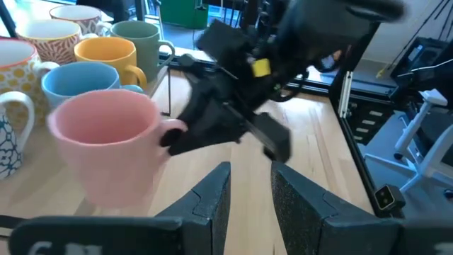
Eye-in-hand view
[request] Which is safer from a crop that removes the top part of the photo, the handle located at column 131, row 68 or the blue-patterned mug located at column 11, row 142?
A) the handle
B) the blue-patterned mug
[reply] B
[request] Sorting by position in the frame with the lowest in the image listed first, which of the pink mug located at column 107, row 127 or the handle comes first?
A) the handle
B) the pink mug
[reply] B
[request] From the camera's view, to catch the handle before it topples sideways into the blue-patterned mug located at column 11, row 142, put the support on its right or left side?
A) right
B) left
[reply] B
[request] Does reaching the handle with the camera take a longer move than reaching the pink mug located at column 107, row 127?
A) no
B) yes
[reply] B
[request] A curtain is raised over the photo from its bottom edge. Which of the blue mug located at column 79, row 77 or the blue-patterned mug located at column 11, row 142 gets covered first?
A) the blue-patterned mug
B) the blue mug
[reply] A
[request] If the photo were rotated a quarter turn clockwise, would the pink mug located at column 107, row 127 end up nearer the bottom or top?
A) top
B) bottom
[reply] A
